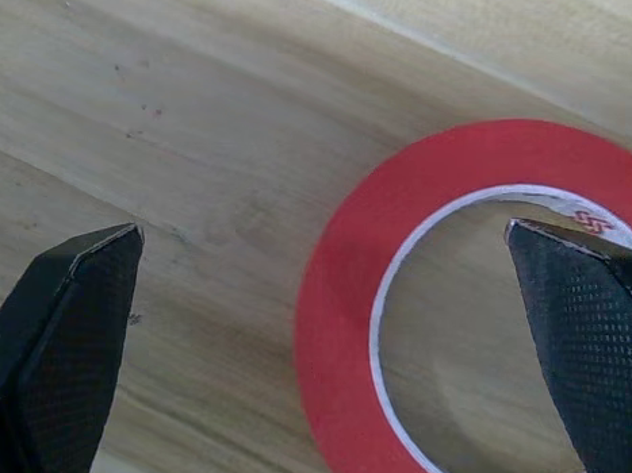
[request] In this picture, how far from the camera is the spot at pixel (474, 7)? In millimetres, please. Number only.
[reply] 159
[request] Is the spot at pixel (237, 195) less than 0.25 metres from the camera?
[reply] Yes.
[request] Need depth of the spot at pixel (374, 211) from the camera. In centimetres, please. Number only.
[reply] 14.1
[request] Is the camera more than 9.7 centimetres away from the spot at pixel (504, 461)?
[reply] Yes.
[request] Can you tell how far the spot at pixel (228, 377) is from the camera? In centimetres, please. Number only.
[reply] 14.2
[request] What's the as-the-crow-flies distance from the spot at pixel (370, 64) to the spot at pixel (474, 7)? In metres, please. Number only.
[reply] 0.036
